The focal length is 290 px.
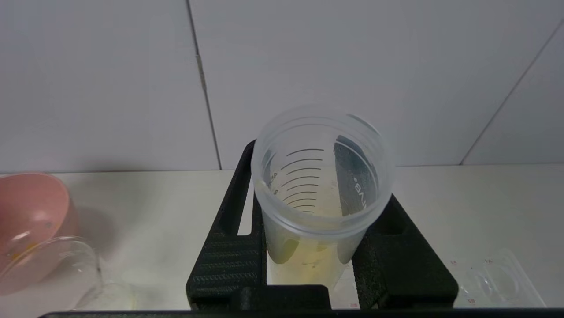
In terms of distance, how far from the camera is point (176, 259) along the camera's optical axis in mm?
362

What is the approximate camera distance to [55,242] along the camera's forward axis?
0.33m

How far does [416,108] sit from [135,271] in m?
0.42

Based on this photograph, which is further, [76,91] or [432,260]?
[76,91]

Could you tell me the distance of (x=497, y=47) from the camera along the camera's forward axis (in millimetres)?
325

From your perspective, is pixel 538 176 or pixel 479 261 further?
pixel 538 176

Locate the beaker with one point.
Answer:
(66, 269)

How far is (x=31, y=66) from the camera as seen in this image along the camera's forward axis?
324 millimetres

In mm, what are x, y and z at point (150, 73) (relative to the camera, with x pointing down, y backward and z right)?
(-98, -335, -153)

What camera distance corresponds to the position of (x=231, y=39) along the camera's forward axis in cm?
30.9

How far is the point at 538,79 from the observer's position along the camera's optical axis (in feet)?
1.17

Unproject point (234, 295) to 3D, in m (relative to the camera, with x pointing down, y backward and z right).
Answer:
(0.031, -0.064, -0.010)

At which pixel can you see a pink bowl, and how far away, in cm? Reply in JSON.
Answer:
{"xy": [30, 216], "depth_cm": 37.7}

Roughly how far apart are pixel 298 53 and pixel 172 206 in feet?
0.90

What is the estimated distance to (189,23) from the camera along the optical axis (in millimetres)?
296

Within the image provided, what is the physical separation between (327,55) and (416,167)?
26.1cm

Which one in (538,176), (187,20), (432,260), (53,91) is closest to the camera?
(432,260)

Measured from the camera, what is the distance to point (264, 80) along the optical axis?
346 mm

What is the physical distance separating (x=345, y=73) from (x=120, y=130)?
0.31m
